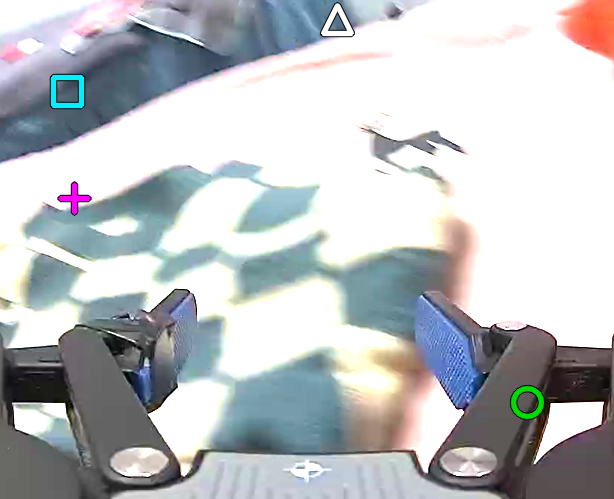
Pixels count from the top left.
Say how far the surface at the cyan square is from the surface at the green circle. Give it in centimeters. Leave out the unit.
110.6
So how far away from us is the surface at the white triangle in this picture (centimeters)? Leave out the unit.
118.5
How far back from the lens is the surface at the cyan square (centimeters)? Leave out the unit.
100.2
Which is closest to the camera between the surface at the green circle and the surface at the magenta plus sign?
surface at the green circle
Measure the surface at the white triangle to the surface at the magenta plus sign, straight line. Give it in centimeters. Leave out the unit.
89.2
